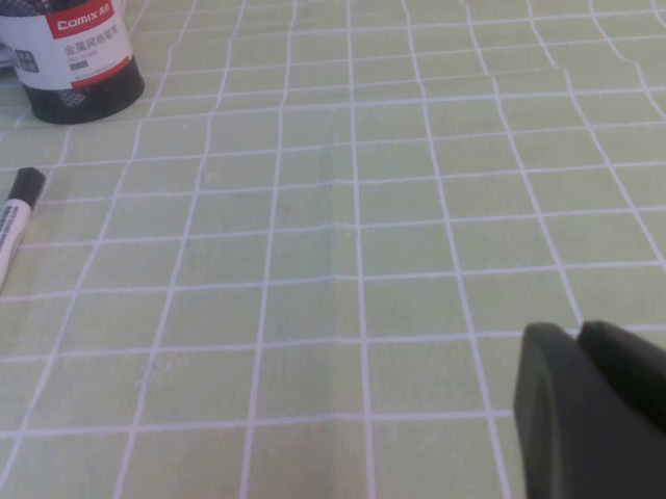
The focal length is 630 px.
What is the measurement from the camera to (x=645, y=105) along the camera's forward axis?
407mm

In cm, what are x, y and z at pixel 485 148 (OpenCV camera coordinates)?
(9.8, -6.7, 38.6)

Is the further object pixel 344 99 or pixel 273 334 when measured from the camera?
pixel 344 99

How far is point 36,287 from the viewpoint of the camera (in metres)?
0.326

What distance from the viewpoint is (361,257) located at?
323mm

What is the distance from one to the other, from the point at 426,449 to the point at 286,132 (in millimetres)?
246

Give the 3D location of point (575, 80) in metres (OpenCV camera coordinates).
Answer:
(0.173, -0.122, 0.438)

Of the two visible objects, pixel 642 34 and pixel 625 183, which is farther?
pixel 642 34

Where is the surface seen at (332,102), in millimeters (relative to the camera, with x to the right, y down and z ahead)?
(5, -109, 444)

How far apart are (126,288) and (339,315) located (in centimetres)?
11.1

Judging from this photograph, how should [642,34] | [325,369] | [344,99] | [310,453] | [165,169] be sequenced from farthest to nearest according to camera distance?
[642,34] → [344,99] → [165,169] → [325,369] → [310,453]

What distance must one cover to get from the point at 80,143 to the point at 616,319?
0.345 m

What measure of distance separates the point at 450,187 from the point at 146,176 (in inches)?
7.33

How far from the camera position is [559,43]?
48.2 cm

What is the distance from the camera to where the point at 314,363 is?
0.904ft

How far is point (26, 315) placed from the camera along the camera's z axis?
312 millimetres

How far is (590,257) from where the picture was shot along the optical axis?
31.0 centimetres

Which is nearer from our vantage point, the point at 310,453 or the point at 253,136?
the point at 310,453

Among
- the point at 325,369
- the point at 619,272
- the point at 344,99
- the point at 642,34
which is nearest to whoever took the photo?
the point at 325,369

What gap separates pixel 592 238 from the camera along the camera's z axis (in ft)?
1.048

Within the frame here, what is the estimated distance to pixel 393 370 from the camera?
269 mm

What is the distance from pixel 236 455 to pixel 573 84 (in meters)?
0.339

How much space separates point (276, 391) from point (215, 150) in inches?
7.80
